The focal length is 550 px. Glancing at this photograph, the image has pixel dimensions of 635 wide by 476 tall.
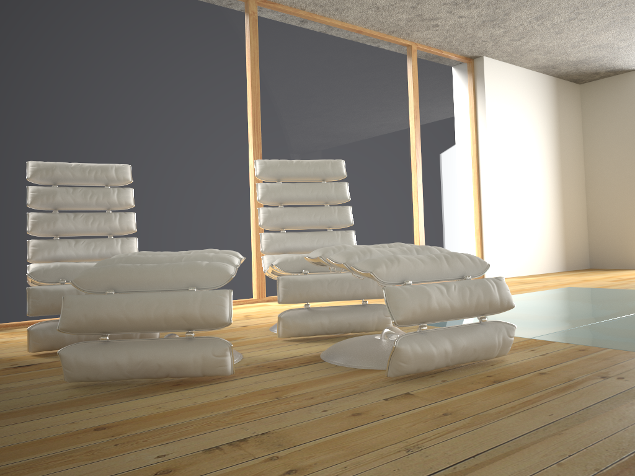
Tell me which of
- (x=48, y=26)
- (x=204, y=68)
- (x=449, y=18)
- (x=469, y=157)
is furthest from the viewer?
(x=469, y=157)

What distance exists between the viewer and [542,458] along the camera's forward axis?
1101mm

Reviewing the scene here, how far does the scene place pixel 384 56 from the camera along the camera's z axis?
5.31m

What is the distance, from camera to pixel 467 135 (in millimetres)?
6037

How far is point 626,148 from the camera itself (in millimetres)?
6859

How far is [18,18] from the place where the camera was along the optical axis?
3388mm

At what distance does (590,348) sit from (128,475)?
1786mm

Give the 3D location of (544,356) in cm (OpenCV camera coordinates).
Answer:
(84, 50, 203)

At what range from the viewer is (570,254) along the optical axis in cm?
694

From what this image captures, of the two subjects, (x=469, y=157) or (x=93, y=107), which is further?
(x=469, y=157)

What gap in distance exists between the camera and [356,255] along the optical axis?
1987 mm

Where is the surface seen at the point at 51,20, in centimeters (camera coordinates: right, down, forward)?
(-169, -128, 350)

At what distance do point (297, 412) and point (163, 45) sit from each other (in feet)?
10.6

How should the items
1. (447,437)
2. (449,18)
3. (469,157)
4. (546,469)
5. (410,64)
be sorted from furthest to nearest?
(469,157)
(410,64)
(449,18)
(447,437)
(546,469)

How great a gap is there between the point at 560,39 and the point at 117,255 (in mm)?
5119

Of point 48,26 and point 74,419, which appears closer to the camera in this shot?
point 74,419

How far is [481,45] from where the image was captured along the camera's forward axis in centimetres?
572

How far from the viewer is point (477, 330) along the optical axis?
1900 mm

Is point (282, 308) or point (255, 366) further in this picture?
point (282, 308)

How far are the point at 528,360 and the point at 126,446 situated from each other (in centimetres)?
140

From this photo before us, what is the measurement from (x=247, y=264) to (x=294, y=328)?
5.99 feet

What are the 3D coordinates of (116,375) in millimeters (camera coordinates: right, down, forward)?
(-652, 500, 1785)
